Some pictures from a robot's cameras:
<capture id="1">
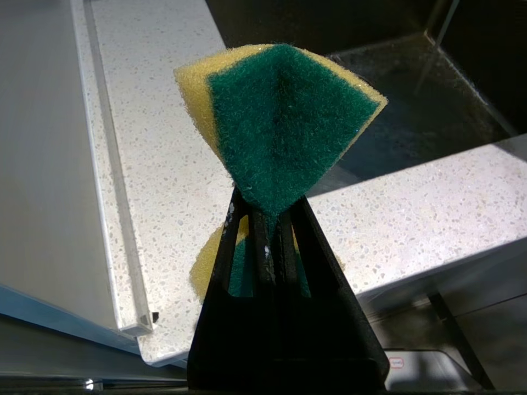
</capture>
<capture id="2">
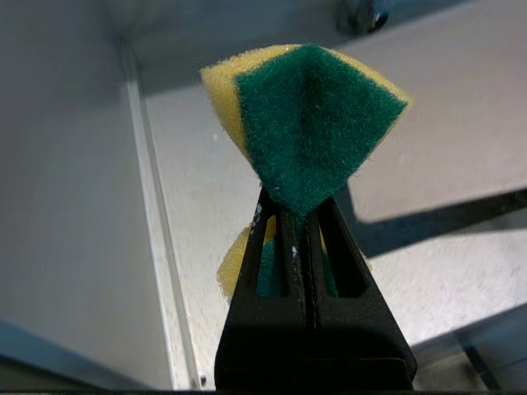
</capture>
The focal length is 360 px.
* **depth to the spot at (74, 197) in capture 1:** 26.0 centimetres
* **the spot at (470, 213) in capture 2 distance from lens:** 43.3 centimetres
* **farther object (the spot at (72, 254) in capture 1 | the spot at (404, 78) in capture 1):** the spot at (404, 78) in capture 1
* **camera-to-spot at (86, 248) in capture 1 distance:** 24.9 centimetres
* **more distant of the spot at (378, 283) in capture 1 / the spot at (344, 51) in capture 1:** the spot at (344, 51) in capture 1
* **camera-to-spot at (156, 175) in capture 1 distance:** 36.5 centimetres
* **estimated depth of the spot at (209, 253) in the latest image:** 42.5 centimetres
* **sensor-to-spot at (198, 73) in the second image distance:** 63.3 centimetres
